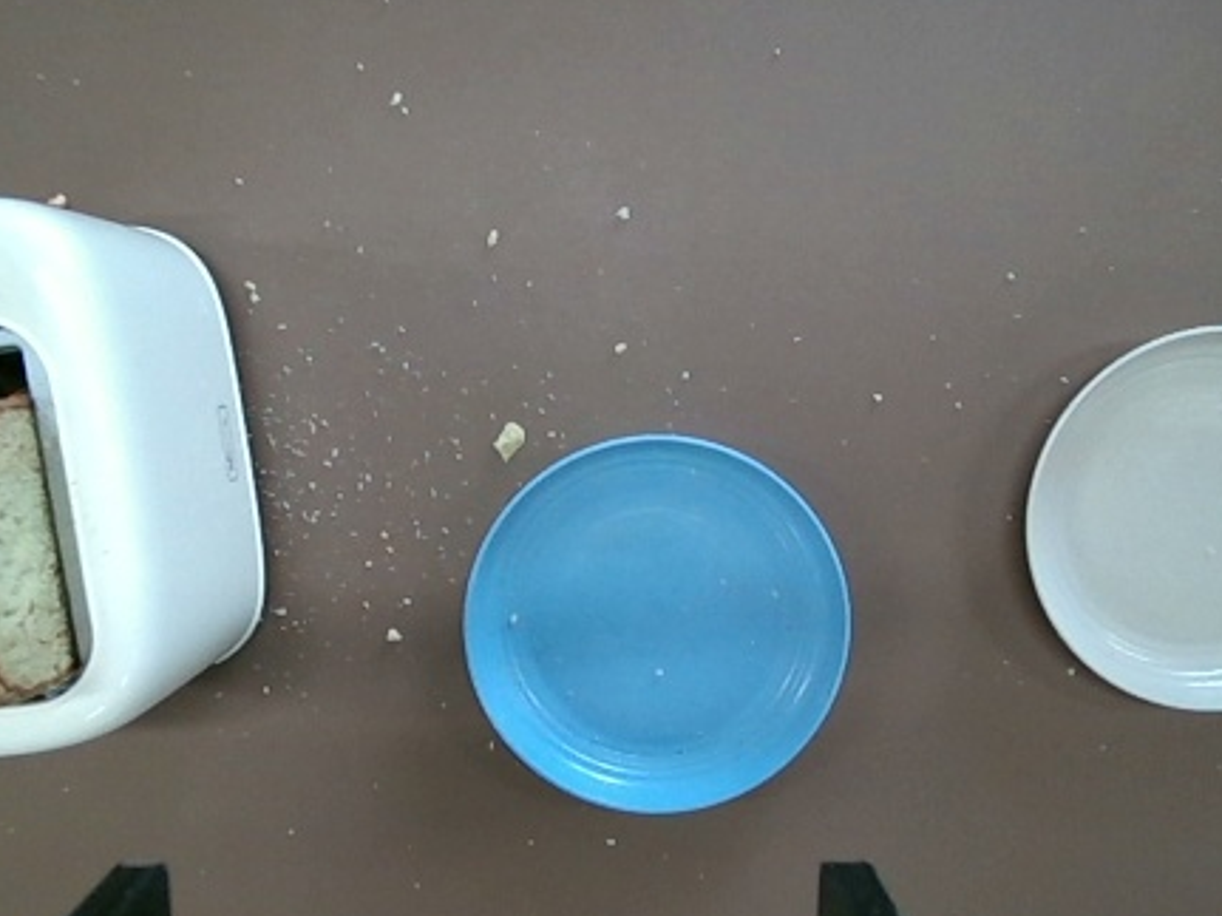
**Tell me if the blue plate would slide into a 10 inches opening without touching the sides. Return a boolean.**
true

